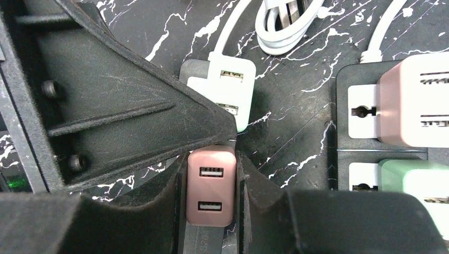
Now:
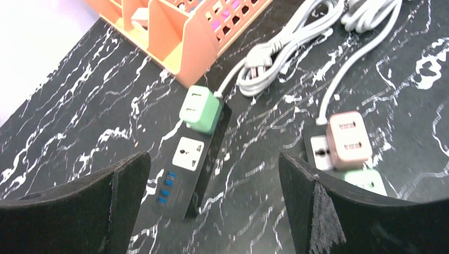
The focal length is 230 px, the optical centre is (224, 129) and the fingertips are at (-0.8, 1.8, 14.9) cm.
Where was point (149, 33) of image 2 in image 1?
out of view
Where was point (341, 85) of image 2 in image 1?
out of view
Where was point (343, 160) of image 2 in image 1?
[409, 145]
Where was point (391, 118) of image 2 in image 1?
out of view
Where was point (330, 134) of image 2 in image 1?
[392, 86]
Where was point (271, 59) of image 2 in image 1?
out of view
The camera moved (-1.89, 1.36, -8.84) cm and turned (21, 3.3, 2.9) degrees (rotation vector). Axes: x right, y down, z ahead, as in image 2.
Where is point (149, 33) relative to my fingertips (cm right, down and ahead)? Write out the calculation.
Match in image 1: out of view, so can't triangulate
Depth by eye ≈ 33.9 cm
Right of the camera ≈ -11.3 cm
Down from the camera ≈ -14.3 cm
Offset = (right, down, depth) - fingertips = (-11.3, -14.3, 33.9) - (-0.8, 1.8, 14.9) = (-10.5, -16.1, 19.0) cm
Between the fingers? no
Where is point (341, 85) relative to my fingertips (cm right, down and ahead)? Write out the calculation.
Match in image 1: out of view, so can't triangulate
Depth by eye ≈ 28.0 cm
Right of the camera = (x - centre x) * depth / focal length = (341 - 224) * 28.0 / 230 = 14.2 cm
Down from the camera = (y - centre y) * depth / focal length = (85 - 129) * 28.0 / 230 = -5.4 cm
Offset = (right, down, depth) - fingertips = (14.2, -5.4, 28.0) - (-0.8, 1.8, 14.9) = (15.0, -7.2, 13.1) cm
Between the fingers? no
